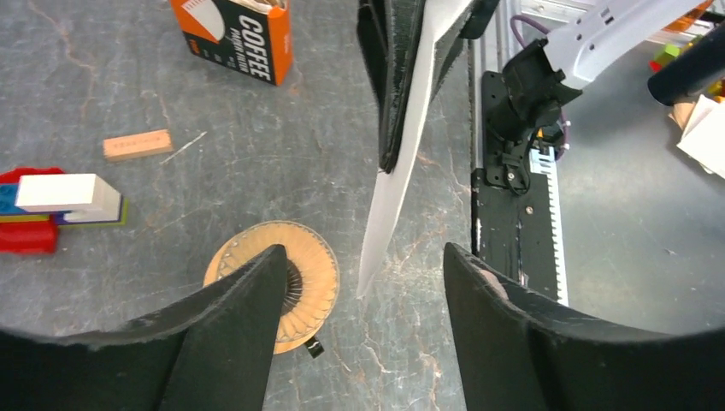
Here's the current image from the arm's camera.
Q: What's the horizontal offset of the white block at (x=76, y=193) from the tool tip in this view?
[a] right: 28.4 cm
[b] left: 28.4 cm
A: [b]
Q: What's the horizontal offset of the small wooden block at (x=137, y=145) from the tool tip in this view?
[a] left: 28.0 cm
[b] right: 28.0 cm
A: [a]
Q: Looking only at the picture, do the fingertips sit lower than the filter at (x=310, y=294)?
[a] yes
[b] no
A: [b]
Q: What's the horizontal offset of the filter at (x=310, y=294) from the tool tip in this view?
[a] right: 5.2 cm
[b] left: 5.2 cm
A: [b]
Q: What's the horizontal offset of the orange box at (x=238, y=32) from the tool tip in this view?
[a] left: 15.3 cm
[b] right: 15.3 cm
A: [a]
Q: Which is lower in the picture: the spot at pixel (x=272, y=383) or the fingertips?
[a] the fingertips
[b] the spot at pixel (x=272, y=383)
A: [b]
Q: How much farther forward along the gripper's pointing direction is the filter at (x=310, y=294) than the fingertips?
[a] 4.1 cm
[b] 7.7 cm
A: [b]
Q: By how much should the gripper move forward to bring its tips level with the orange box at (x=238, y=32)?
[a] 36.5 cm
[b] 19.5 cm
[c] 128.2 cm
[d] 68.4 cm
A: [a]
